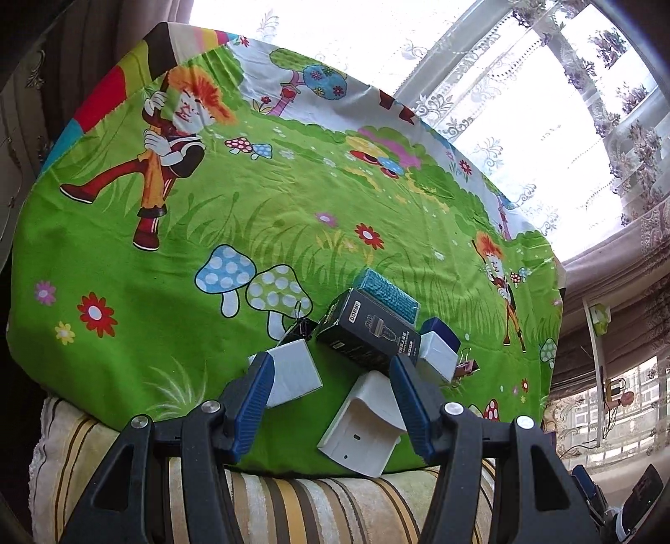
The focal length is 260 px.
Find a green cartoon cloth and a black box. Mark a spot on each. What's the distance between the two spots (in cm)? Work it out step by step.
Green cartoon cloth: at (251, 218), depth ≈ 23.8 cm
Black box: at (369, 335), depth ≈ 19.6 cm
Offset across the image ≈ 15.0 cm
Depth offset = 23.8 − 19.6 = 4.2 cm
Total distance = √(offset across the image² + depth offset²) = √(15.0² + 4.2²) = 15.6 cm
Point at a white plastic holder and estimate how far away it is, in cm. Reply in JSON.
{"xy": [364, 427], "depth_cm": 20.1}
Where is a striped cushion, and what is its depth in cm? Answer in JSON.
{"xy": [293, 506], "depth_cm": 12.0}
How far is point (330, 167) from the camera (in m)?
0.330
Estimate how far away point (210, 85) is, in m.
0.246
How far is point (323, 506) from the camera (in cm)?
12.7
